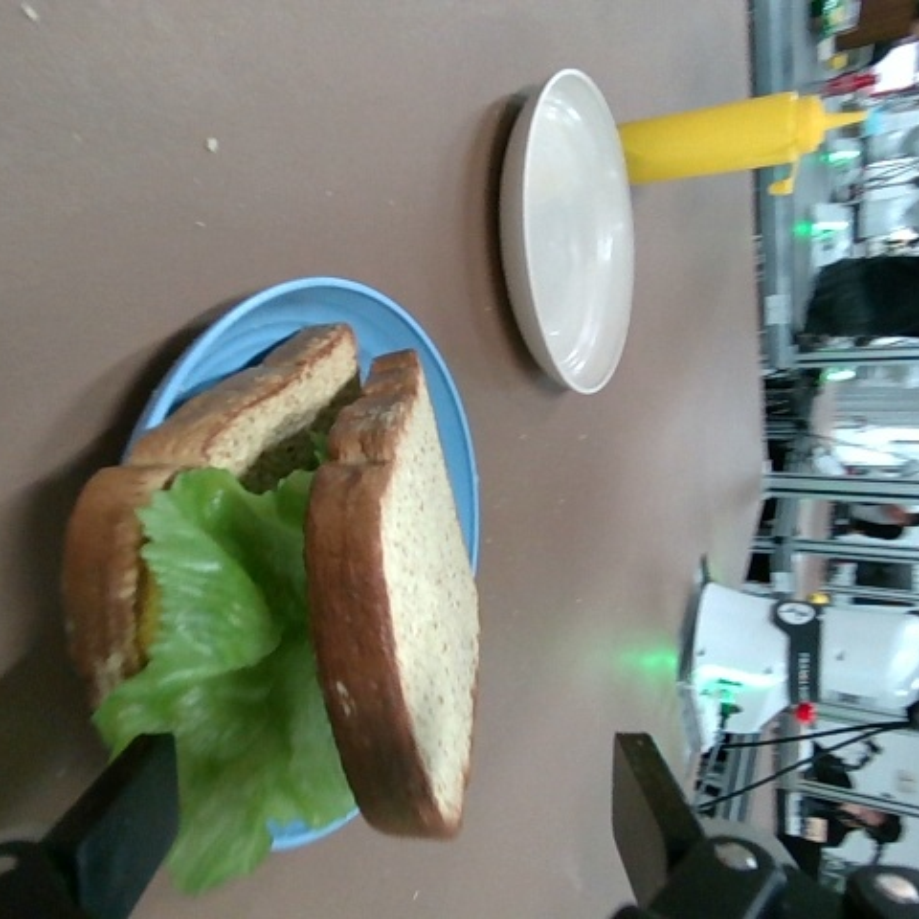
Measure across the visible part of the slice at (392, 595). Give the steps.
Actual span ≈ 13.0 cm
Edge pixels: (369, 375), (418, 836)
Apparent span = √((418 − 369)² + (836 − 375)²) = 464 px
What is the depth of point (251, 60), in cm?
26.5
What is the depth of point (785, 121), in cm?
52.9
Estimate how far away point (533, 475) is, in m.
0.497
